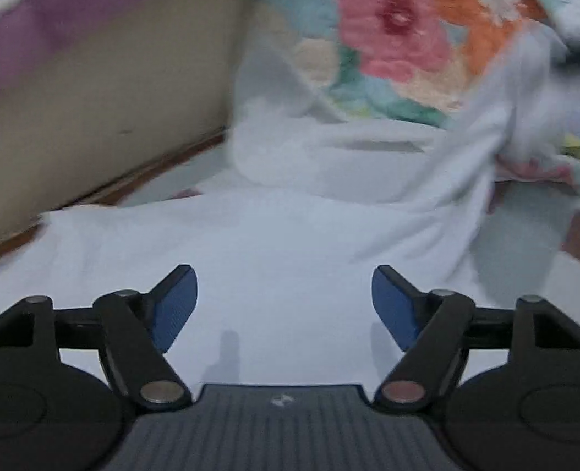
Find the depth of pixel (202, 175).
about 33.2 centimetres
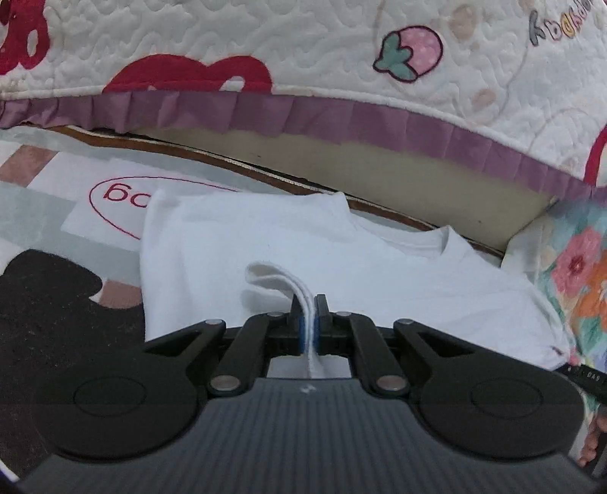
Find the depth of pixel (210, 112).
about 25.8 centimetres
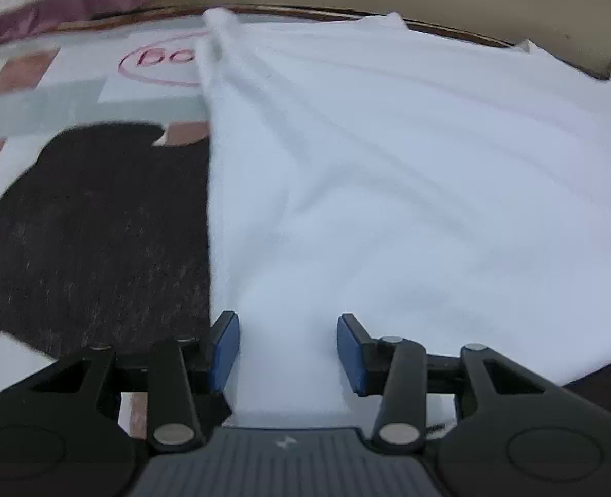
Find the depth of pixel (52, 287).
about 16.7 centimetres
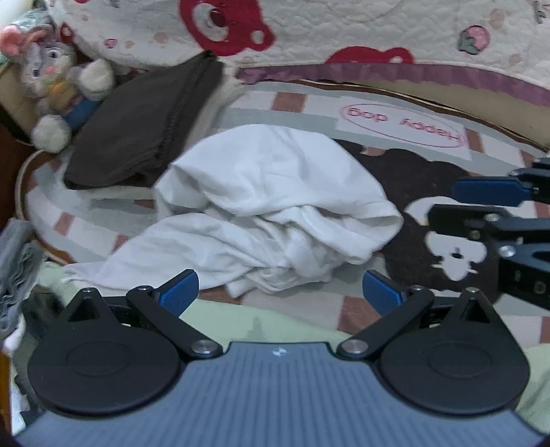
Find the depth of pixel (145, 27).
about 47.0 centimetres
